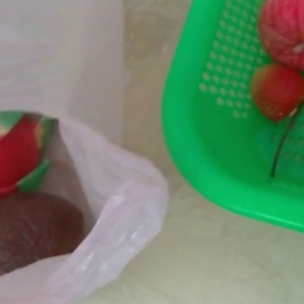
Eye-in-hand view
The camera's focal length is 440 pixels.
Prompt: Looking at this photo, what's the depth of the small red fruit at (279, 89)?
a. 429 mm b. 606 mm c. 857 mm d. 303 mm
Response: d

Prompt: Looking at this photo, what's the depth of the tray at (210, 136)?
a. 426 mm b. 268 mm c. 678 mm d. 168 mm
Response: b

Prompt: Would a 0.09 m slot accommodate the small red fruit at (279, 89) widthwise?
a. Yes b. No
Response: a

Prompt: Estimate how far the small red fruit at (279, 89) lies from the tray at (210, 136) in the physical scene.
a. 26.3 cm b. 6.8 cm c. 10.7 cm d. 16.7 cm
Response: b

